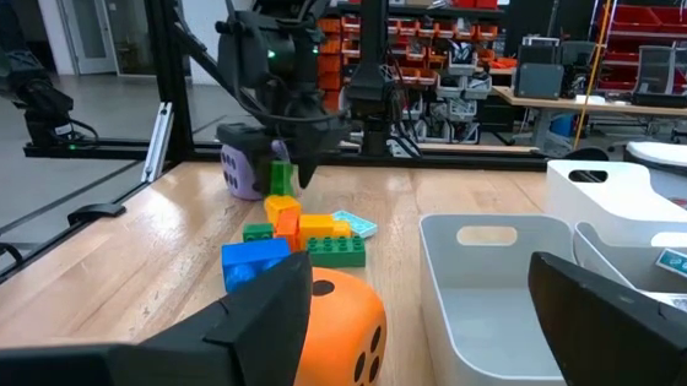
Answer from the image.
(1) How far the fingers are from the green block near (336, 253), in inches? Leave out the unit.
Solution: 12.5
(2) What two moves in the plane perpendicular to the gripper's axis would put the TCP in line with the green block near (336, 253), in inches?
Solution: left by 2.5, down by 5.6
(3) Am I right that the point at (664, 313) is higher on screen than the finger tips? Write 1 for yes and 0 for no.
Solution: 0
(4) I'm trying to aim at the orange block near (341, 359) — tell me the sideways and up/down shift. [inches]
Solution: left by 1.4, down by 4.0
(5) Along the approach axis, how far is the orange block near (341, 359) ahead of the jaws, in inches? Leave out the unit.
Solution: 3.0
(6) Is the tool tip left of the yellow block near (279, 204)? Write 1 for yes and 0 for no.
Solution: 0
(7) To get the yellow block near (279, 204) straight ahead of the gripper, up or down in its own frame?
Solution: down
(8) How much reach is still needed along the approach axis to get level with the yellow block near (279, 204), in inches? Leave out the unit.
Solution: 13.5
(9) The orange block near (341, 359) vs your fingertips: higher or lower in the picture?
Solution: lower
